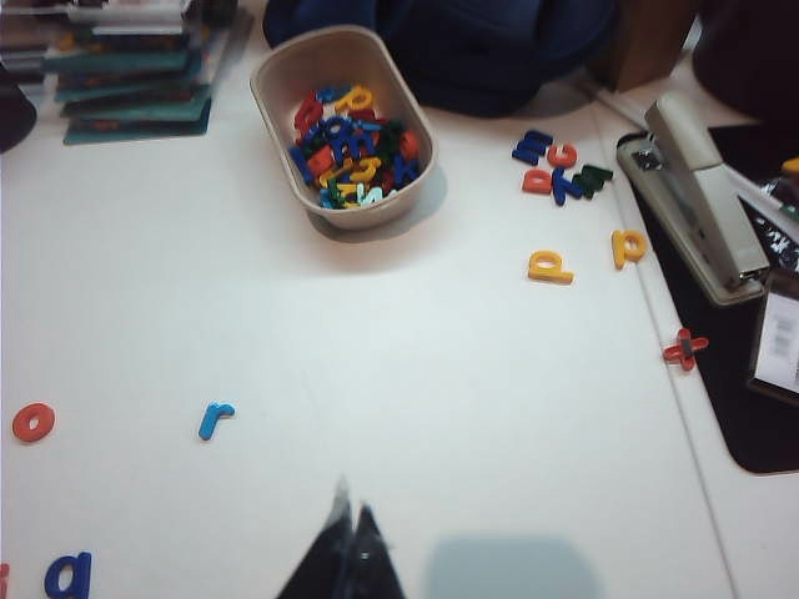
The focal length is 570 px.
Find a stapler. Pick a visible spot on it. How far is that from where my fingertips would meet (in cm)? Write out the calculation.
Where the fingertips would meet: at (353, 518), depth ≈ 9.6 cm
Stapler: at (672, 165), depth ≈ 41.7 cm
Forward = object depth − fingertip depth = 41.7 − 9.6 = 32.1 cm
Right of the fingertips ≈ 20.3 cm
Down from the fingertips ≈ -13.4 cm
Distance = √(forward² + right² + down²) = √(32.1² + 20.3² + (-13.4)²) = 40.3 cm
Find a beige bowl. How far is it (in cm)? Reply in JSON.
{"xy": [342, 55], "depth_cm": 49.5}
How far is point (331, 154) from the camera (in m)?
0.47
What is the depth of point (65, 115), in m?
0.53
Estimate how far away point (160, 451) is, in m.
0.36
